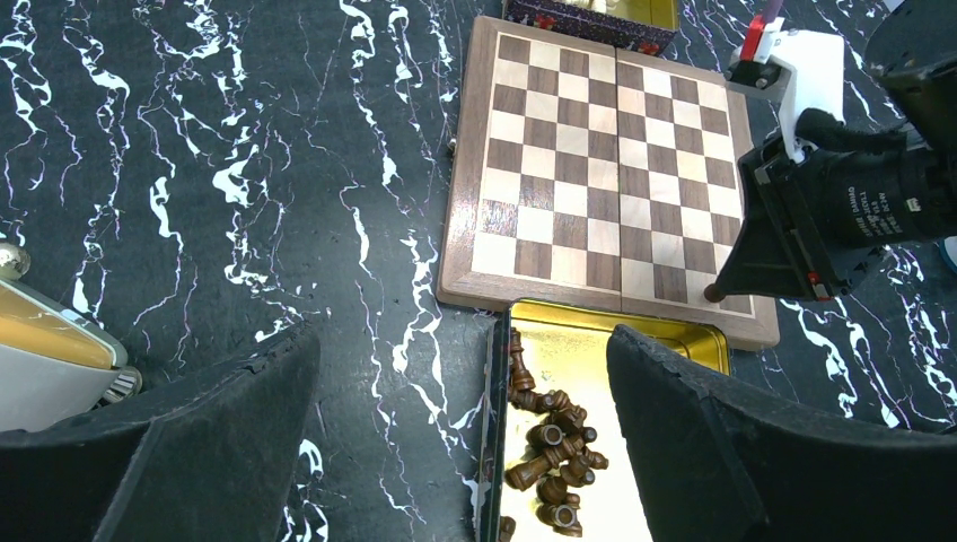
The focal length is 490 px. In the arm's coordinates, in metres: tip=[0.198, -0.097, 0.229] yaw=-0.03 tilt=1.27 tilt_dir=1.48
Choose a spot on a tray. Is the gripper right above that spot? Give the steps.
Tray: pixel (567, 332)
Going straight down, the gripper lands at: (404, 412)
Gap right in the picture: about 0.124 m
Gap up in the picture: about 0.065 m
Picture right, in the arm's axes = (cos(yaw), sin(yaw)) = (cos(-0.03), sin(-0.03)) = (1.000, -0.030)
Picture up, in the arm's axes = (-sin(yaw), cos(yaw)) = (0.030, 1.000)
Move = gap right * picture right + gap up * picture up = 0.124 * (1.000, -0.030) + 0.065 * (0.030, 1.000) = (0.126, 0.061) m
Goal = tip + move = (0.198, -0.097) + (0.126, 0.061) = (0.324, -0.036) m
Length of the move = sqrt(0.126^2 + 0.061^2) = 0.140 m
Lined up (within 0.02 m)? 0.140 >= 0.02, so no
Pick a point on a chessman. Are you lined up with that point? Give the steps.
Chessman: pixel (563, 468)
Going straight down, the gripper lands at: (404, 412)
Gap right in the picture: about 0.106 m
Gap up in the picture: about -0.036 m
Picture right, in the arm's axes = (cos(yaw), sin(yaw)) = (cos(-0.03), sin(-0.03)) = (1.000, -0.030)
Picture up, in the arm's axes = (-sin(yaw), cos(yaw)) = (0.030, 1.000)
Move = gap right * picture right + gap up * picture up = 0.106 * (1.000, -0.030) + (-0.036) * (0.030, 1.000) = (0.105, -0.039) m
Goal = tip + move = (0.198, -0.097) + (0.105, -0.039) = (0.303, -0.136) m
Length of the move = sqrt(0.105^2 + (-0.039)^2) = 0.112 m
Lined up (within 0.02 m)? 0.112 >= 0.02, so no
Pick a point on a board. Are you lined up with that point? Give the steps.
Board: pixel (593, 223)
Going straight down, the gripper lands at: (404, 412)
Gap right in the picture: about 0.145 m
Gap up in the picture: about 0.153 m
Picture right, in the arm's axes = (cos(yaw), sin(yaw)) = (cos(-0.03), sin(-0.03)) = (1.000, -0.030)
Picture up, in the arm's axes = (-sin(yaw), cos(yaw)) = (0.030, 1.000)
Move = gap right * picture right + gap up * picture up = 0.145 * (1.000, -0.030) + 0.153 * (0.030, 1.000) = (0.150, 0.149) m
Goal = tip + move = (0.198, -0.097) + (0.150, 0.149) = (0.348, 0.052) m
Length of the move = sqrt(0.150^2 + 0.149^2) = 0.211 m
Lined up (within 0.02 m)? 0.211 >= 0.02, so no
